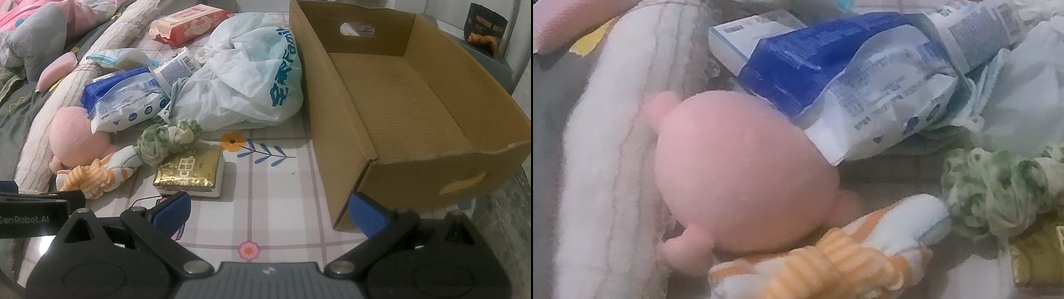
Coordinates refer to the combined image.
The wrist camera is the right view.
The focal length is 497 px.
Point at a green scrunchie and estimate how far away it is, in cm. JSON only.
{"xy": [1004, 182], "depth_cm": 24.2}
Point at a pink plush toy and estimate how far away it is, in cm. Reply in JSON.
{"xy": [745, 168], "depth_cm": 23.8}
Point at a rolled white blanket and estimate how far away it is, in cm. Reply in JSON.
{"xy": [630, 106], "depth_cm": 27.9}
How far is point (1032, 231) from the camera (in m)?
0.249
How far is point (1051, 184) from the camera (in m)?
0.242
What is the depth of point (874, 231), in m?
0.251
